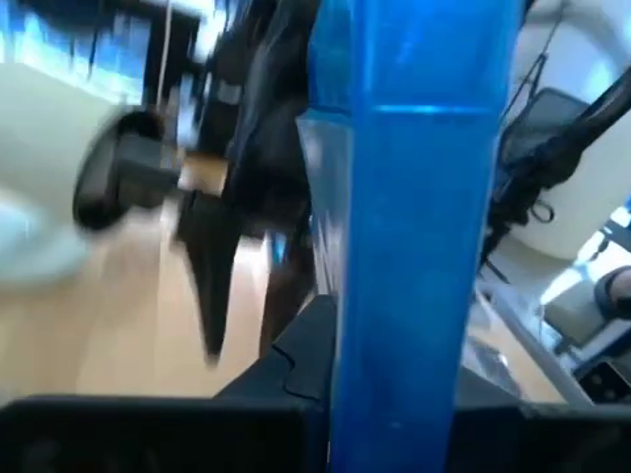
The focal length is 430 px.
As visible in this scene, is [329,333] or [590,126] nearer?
[329,333]

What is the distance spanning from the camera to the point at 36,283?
0.319 metres

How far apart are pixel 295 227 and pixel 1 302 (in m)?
0.228

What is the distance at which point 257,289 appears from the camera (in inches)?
16.80

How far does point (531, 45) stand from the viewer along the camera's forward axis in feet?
11.088

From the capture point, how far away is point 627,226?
129.33 inches

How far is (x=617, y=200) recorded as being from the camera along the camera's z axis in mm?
3014

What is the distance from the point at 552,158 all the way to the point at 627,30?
9.687 ft

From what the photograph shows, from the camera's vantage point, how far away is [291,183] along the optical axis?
0.247 meters

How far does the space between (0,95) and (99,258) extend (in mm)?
166

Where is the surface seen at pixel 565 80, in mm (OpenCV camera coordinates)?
(1843, -1150, 3245)

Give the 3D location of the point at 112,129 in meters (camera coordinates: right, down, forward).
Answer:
(-0.131, -0.069, 0.267)

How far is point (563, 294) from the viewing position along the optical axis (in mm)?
867

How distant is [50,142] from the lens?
0.247 m

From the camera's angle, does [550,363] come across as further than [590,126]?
No

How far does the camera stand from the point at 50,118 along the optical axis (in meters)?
0.250

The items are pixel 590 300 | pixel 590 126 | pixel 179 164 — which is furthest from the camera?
pixel 590 300

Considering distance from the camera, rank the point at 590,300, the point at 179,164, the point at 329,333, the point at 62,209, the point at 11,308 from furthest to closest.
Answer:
the point at 590,300 > the point at 11,308 > the point at 62,209 > the point at 179,164 > the point at 329,333

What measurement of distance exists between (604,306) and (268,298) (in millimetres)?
803

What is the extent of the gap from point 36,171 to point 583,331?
88.3 centimetres

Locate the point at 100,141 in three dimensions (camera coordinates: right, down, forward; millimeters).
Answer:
(-135, -60, 258)

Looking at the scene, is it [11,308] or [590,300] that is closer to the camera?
[11,308]
